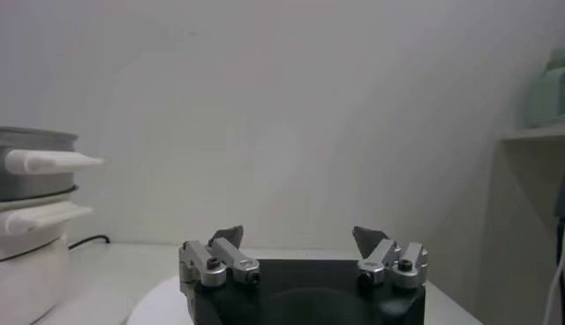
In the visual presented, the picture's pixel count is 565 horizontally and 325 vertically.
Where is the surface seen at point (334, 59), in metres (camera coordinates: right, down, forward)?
(0.105, -0.225, 0.625)

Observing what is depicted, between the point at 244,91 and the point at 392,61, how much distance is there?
33.0cm

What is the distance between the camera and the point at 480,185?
672 mm

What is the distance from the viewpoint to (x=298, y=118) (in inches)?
24.87

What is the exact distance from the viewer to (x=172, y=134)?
24.44 inches

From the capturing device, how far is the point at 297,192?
2.112 ft

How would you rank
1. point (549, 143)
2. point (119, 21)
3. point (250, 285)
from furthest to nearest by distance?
point (549, 143), point (119, 21), point (250, 285)

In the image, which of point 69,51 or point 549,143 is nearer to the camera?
point 69,51

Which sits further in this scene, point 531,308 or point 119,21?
point 531,308

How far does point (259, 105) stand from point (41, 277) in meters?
0.45

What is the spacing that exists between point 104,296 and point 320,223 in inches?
16.52

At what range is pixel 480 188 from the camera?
0.67 meters

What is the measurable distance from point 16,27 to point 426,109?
89.3 centimetres

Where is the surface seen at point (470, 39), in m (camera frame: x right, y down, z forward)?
(0.412, -0.278, 0.640)

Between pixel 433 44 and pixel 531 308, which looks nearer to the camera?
pixel 433 44

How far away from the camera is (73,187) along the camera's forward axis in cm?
37.9

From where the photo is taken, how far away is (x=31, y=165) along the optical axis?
0.28 metres

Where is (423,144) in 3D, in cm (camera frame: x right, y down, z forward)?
(31.2, -4.4, 65.4)

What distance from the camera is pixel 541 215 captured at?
68.9cm

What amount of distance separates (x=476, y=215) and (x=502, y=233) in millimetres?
84

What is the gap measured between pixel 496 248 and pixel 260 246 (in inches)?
22.24

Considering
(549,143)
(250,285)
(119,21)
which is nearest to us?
(250,285)

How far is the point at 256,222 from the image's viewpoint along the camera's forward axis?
0.64 metres
